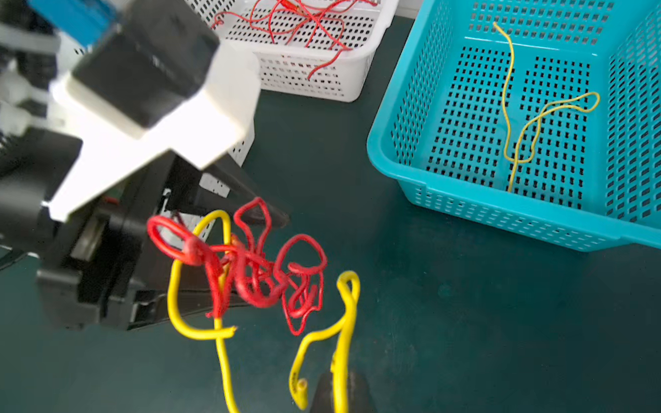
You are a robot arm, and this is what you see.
Comparing pixel (462, 9) with pixel (644, 378), the object at greater depth is pixel (462, 9).
Between pixel (593, 354) and pixel (462, 9), the distance is 42 cm.
Pixel (431, 175) appears at a camera distance of 28 cm.
Pixel (593, 354) sits 29 cm from the camera.
Pixel (371, 374) and pixel (351, 173) are 21 cm apart.
Between pixel (371, 374) and pixel (351, 173), the one more in the foreground is pixel (371, 374).
From where the picture was taken, pixel (130, 274) is about 16 cm away.
